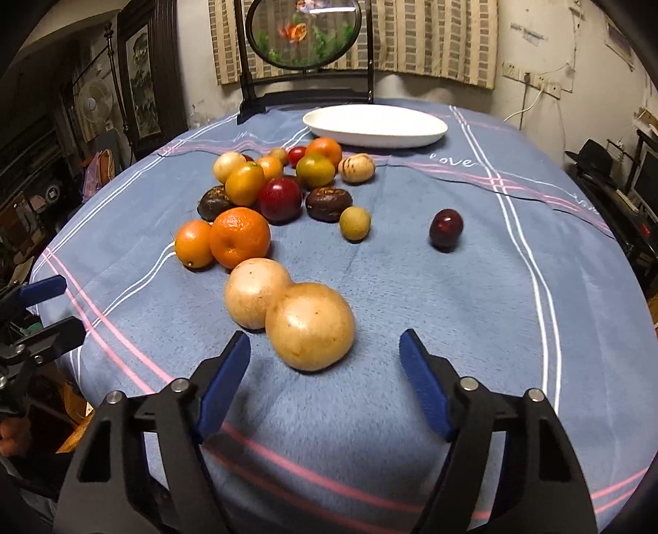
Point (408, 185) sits 255 mm from the camera.
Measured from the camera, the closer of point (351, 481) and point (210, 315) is point (351, 481).
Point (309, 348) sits 111 mm from the camera.
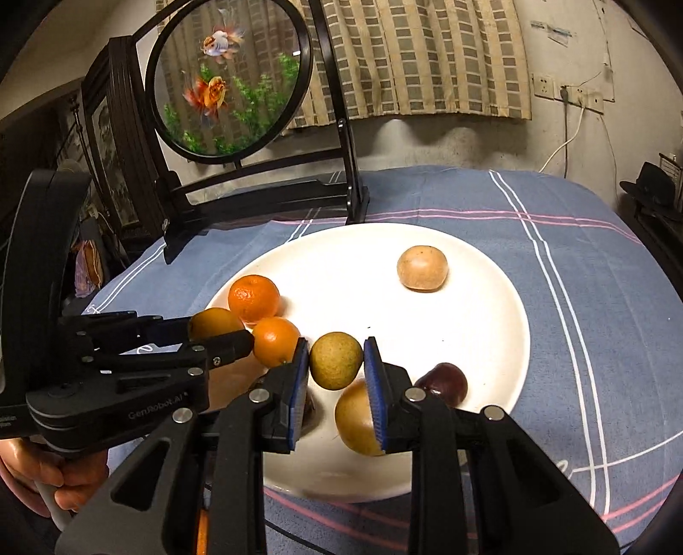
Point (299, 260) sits 274 mm from the camera.
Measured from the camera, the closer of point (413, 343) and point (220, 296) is point (413, 343).
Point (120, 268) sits 1526 mm from the camera.
